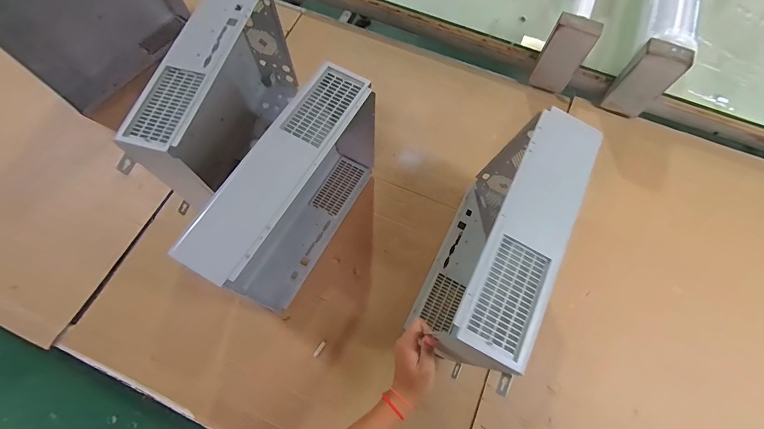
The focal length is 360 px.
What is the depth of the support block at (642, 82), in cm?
87.5
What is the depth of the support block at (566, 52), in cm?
90.1
